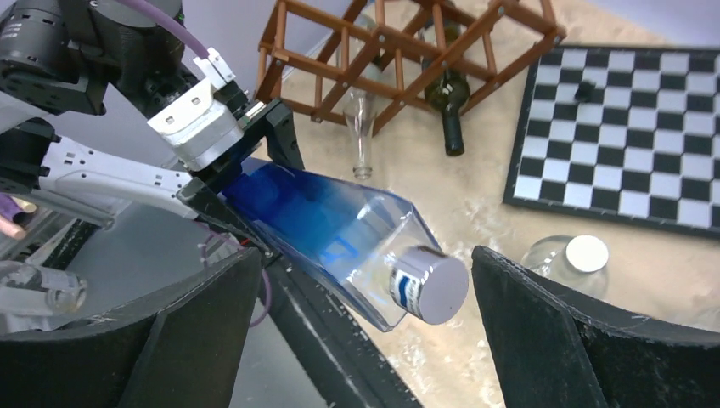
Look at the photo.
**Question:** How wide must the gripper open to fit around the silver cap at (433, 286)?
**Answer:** It's about 1.7 inches across.

